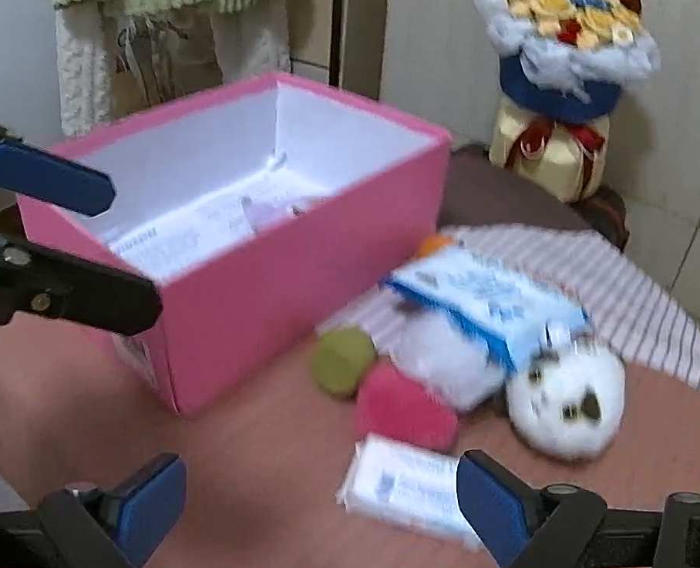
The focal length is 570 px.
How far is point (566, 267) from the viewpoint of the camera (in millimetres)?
511

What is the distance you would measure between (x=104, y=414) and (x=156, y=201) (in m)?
0.226

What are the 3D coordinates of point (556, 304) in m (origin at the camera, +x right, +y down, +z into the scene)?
(0.135, 0.011, 0.359)

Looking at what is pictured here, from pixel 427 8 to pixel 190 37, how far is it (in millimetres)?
730

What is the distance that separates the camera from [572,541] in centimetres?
7.3

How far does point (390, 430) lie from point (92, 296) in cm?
21.6

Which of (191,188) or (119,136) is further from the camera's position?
(191,188)

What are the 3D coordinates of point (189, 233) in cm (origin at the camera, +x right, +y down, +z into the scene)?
(-14.2, -4.6, 49.5)

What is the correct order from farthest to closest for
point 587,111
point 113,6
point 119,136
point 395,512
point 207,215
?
point 113,6, point 587,111, point 207,215, point 119,136, point 395,512

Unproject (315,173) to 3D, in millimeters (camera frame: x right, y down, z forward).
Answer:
(-34, -111, 568)

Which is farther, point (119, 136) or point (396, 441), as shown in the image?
point (119, 136)

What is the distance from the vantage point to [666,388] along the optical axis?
397 mm

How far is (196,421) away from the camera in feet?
1.113

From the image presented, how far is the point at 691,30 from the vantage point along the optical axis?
78.6cm

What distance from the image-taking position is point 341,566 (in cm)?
27.4

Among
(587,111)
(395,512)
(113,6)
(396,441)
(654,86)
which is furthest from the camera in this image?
(113,6)

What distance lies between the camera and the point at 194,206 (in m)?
0.531

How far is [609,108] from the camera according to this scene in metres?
0.769

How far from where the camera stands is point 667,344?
0.442 meters

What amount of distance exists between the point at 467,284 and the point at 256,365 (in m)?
0.152

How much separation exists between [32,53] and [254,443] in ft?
5.202

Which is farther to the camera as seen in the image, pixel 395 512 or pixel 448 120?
pixel 448 120

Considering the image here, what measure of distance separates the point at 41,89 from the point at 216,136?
4.379 ft
